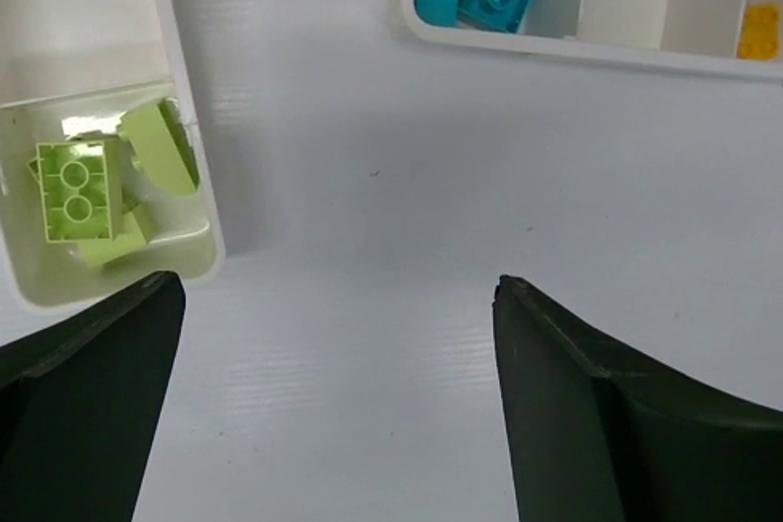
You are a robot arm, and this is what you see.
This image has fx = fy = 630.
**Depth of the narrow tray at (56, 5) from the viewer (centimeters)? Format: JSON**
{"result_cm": 31.5}

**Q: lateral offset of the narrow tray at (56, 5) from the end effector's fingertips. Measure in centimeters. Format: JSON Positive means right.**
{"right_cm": -14.5}

